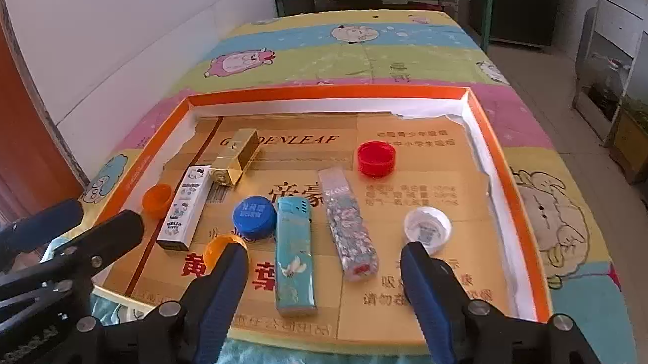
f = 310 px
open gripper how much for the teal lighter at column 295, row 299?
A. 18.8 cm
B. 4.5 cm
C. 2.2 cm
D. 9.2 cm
C. 2.2 cm
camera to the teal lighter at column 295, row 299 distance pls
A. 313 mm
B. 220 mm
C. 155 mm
C. 155 mm
